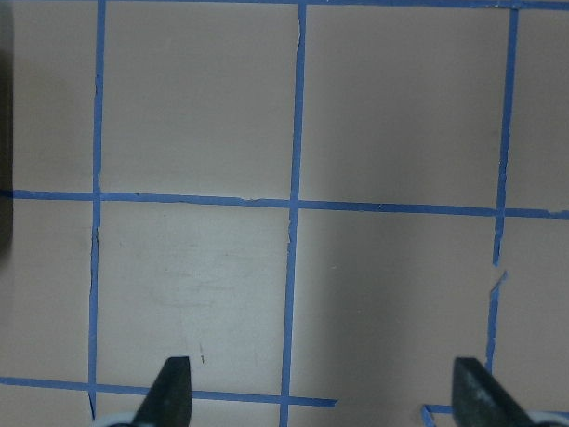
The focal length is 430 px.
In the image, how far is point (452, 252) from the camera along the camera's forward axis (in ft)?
1.665

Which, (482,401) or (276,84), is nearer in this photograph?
(482,401)

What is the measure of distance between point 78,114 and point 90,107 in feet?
0.058

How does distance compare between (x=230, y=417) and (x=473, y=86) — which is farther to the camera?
(x=230, y=417)

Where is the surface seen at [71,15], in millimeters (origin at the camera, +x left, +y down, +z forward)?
(256, -238, 516)

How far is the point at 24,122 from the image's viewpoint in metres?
0.526

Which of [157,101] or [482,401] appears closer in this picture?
[482,401]

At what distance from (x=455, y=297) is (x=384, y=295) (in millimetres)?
83

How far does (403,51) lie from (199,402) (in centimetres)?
48.7

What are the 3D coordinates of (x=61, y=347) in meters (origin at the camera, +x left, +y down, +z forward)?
(0.278, 0.167, 0.537)

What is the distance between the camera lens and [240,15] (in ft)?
1.661

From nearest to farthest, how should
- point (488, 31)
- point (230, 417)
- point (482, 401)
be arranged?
point (482, 401) → point (488, 31) → point (230, 417)

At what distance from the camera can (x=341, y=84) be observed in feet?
1.655

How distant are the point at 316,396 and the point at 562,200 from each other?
370 mm

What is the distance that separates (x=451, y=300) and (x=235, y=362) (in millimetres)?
270

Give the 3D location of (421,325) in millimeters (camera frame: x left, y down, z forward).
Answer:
(-163, 133, 514)

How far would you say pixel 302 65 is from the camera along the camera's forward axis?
0.506 meters

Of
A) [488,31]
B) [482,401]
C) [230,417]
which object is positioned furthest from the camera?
[230,417]

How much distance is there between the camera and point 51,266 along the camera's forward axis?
1.748 feet

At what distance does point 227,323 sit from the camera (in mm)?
526

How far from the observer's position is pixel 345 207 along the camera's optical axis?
0.511 metres

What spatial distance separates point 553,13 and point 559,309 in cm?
34.1

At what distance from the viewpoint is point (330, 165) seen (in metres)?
0.510
